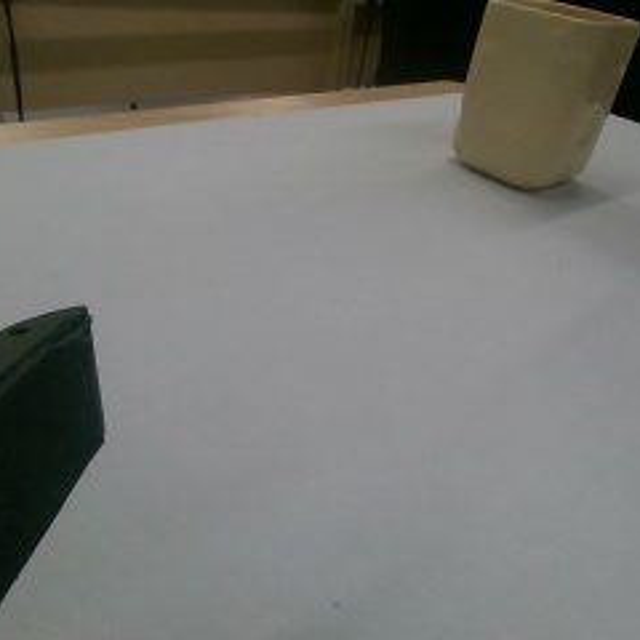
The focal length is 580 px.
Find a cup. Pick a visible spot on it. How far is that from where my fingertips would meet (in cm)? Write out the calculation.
Where the fingertips would meet: at (377, 330), depth ~ 11.2 cm
Cup: at (556, 46), depth ~ 35.4 cm
Ahead = object depth - fingertip depth = 35.4 - 11.2 = 24.2 cm
Right of the fingertips ~ 13.2 cm
Down from the fingertips ~ -17.0 cm
Total distance = sqrt(ahead**2 + right**2 + down**2) = sqrt(24.2**2 + 13.2**2 + (-17.0)**2) = 32.4 cm
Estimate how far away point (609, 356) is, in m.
0.259
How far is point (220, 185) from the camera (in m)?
0.352
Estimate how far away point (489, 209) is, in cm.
37.5
